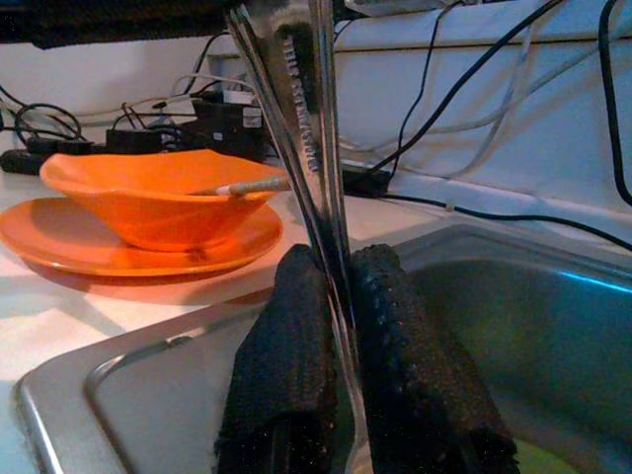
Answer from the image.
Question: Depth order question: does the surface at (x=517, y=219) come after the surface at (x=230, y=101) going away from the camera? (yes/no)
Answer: No

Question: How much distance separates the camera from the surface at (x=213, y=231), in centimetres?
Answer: About 31.1 cm

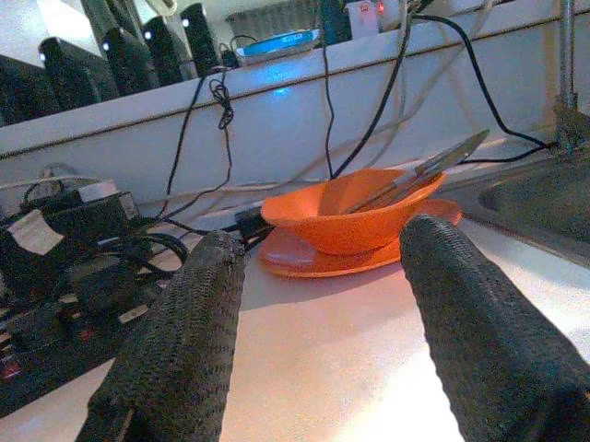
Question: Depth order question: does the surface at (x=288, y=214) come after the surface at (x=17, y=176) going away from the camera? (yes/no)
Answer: No

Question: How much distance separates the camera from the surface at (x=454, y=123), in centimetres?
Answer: About 60.0 cm

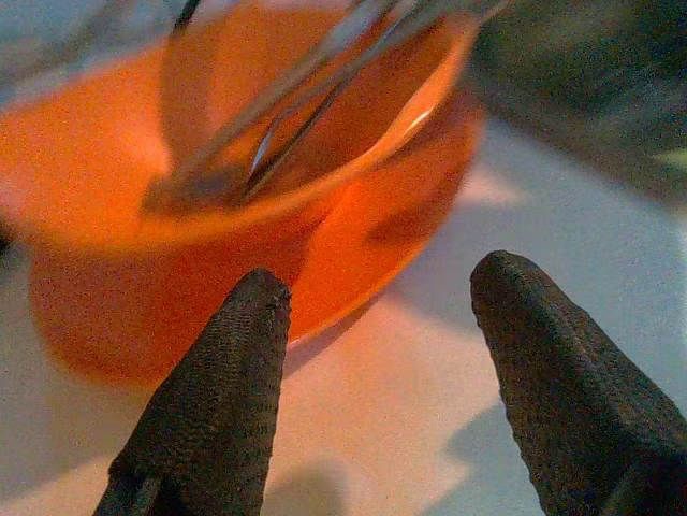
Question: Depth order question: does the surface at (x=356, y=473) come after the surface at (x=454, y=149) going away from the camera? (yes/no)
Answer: No

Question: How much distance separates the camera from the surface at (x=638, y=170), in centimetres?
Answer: About 19.5 cm

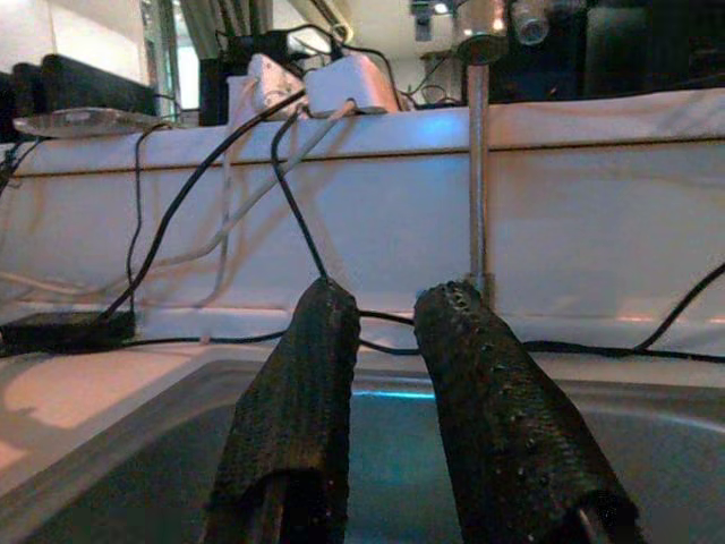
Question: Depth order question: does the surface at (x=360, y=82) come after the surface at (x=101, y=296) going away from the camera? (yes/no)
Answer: No

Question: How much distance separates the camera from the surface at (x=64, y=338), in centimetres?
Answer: About 50.9 cm

